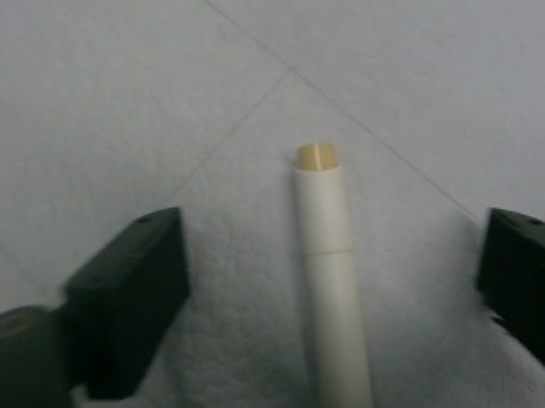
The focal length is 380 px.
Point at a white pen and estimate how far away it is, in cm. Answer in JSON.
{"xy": [333, 286], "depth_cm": 9.7}
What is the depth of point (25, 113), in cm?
11.0
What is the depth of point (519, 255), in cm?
7.4
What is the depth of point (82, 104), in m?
0.11
